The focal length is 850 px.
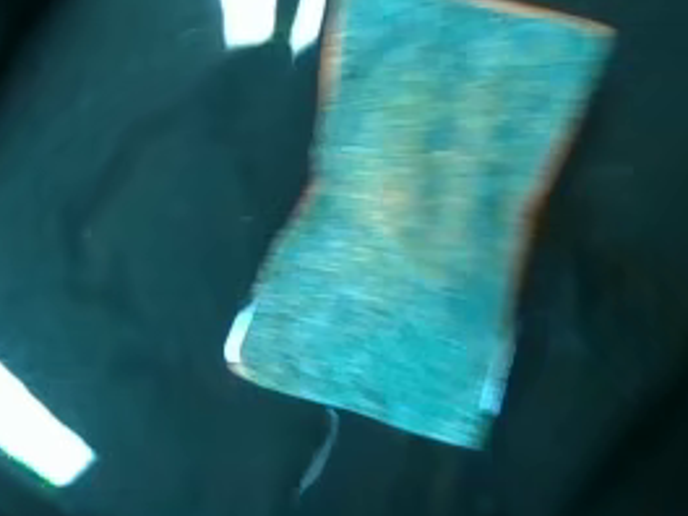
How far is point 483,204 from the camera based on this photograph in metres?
0.17

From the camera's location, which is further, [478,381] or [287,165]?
[287,165]

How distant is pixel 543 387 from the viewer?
197 millimetres

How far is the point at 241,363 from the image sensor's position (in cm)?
17.8

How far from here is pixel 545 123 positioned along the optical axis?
160mm

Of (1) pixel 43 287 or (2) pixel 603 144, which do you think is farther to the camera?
(1) pixel 43 287

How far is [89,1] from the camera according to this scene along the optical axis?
0.19m

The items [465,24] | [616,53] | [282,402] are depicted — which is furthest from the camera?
[282,402]

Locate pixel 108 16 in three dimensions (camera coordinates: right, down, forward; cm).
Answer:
(-5.4, -5.6, 19.4)

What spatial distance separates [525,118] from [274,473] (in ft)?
0.35

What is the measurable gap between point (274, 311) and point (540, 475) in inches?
3.05

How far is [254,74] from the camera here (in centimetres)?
19.2

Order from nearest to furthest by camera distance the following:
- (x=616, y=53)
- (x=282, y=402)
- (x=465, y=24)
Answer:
(x=465, y=24), (x=616, y=53), (x=282, y=402)

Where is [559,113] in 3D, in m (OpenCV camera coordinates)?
(0.041, -0.028, 0.159)

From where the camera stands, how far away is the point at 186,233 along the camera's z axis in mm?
201

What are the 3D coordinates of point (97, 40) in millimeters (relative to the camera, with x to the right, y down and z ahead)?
(-57, -50, 195)

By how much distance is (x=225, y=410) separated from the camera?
0.21 metres

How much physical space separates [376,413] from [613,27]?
0.10m

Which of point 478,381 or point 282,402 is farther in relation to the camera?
point 282,402

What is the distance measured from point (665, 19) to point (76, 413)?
166 mm

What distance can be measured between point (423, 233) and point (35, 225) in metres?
0.10

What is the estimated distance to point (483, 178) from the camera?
0.16m
